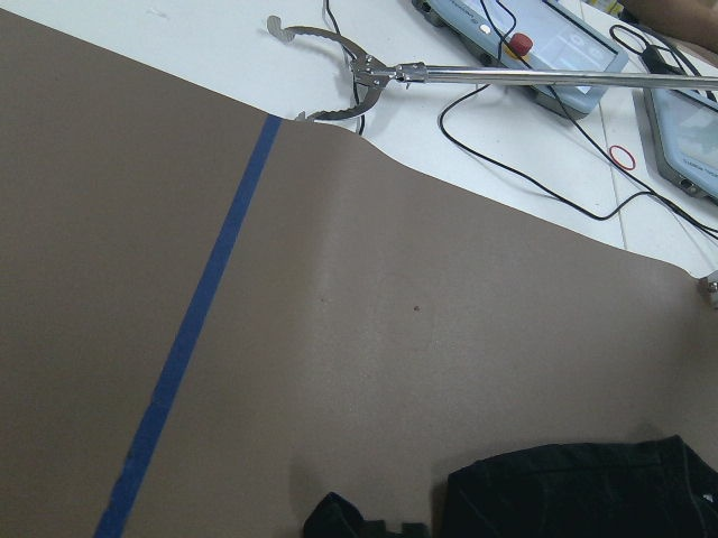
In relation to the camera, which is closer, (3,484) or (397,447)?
(3,484)

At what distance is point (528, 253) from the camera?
381 millimetres

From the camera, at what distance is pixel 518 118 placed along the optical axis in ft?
2.163

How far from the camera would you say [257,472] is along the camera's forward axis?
0.792 ft

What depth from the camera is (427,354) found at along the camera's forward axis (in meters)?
0.306

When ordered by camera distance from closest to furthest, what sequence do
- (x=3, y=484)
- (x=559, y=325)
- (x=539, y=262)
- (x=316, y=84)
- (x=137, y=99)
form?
(x=3, y=484) → (x=137, y=99) → (x=559, y=325) → (x=539, y=262) → (x=316, y=84)

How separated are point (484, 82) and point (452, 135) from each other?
0.267ft

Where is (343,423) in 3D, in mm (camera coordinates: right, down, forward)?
(-8, 78, 268)

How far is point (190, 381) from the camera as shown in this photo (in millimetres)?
252

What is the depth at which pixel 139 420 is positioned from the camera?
236mm

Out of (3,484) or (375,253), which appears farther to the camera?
(375,253)

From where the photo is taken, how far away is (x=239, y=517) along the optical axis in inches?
9.02

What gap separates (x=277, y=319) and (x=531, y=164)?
17.47 inches

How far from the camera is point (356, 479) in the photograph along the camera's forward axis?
0.255m

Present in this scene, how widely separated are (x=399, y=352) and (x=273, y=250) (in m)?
0.095

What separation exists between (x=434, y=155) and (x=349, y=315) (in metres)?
0.319

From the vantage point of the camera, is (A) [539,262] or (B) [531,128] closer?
(A) [539,262]

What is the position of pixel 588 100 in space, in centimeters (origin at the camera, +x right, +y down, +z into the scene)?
(30.0, -22.5, 68.2)

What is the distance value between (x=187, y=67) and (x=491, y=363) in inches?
16.03

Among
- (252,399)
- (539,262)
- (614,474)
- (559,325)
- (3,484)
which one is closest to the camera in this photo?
(3,484)

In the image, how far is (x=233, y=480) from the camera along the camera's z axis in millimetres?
236

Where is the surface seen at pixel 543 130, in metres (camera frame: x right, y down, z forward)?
(0.234, -0.180, 0.665)

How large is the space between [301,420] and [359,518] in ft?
0.174
